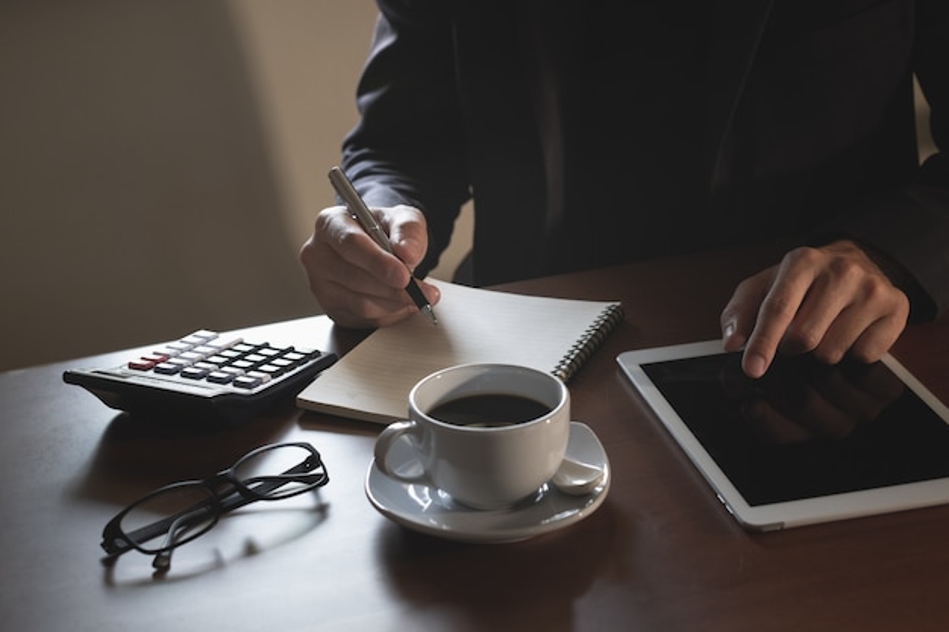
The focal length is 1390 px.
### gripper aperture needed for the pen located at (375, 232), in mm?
11 mm

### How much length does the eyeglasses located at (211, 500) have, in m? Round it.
0.14 m

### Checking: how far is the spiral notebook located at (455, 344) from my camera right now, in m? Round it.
0.99 m

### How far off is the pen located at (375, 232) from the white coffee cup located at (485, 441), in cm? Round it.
33 cm

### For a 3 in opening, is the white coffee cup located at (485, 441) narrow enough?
no

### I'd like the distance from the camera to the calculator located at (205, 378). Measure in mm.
915 mm

